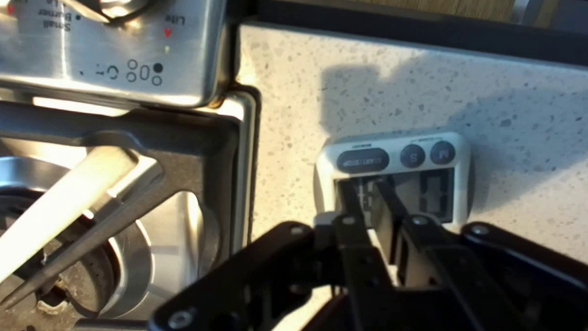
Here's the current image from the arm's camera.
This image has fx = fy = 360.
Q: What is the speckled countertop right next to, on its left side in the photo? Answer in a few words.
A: A gas stove
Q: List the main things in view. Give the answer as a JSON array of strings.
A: ["stove", "burner", "control knob", "digital timer", "countertop", "black gripper"]
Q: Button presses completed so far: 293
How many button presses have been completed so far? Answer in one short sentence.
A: 293 button presses have been completed so far.
Q: What's nearer the camera in this picture, the point at pixel 419,177 or the stove at pixel 97,58?
A: stove
Q: Give an estimate of the distance between the point at pixel 419,177 and the surface at 530,312. In metres, please.
A: 0.090
Q: How far do you reckon the point at pixel 291,145 is from the stove at pixel 97,58, in metres?
A: 0.101
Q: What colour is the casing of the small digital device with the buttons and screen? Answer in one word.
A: White
Q: distance camera the point at pixel 291,145
In metres, please.
A: 0.198
